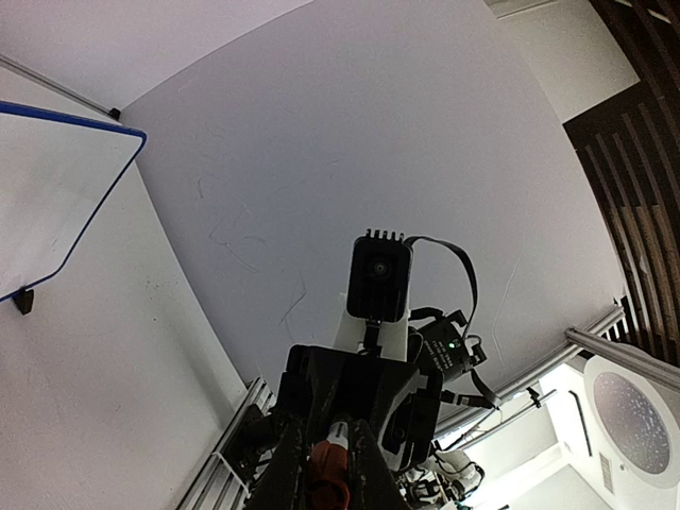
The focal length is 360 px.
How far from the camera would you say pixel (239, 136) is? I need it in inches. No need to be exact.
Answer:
~31 inches.
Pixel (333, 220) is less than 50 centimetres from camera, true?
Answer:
No.
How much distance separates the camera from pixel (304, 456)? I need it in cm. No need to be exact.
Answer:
~7 centimetres.
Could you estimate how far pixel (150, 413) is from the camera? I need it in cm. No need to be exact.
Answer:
~42 centimetres.
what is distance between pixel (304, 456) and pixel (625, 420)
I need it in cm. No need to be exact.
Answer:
~386 centimetres.
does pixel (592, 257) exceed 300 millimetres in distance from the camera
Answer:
Yes.
